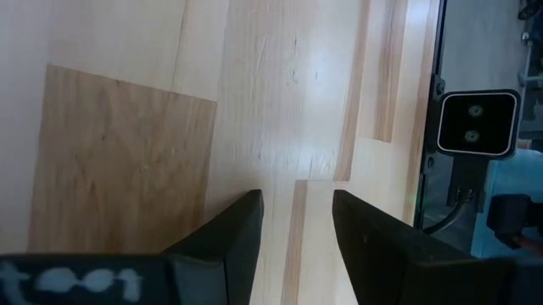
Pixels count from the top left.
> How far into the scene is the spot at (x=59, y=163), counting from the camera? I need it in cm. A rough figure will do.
7
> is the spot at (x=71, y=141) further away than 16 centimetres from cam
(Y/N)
N
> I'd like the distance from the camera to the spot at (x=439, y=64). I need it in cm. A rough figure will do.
23
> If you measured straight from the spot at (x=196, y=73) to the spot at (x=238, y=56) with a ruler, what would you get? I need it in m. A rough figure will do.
0.02
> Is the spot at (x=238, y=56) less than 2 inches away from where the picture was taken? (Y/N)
N
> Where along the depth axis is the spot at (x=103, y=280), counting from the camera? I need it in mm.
35
